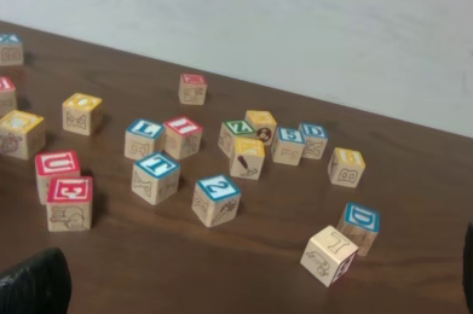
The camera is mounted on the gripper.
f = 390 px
width of the block near (217, 192)?
4.0 centimeters
the cube near (330, 250), width
3.9 centimeters
How far off is the block near (217, 192) from whoever took this picture?
33.3 centimeters
Depth reading at the cube near (330, 250)?
30.7 centimeters
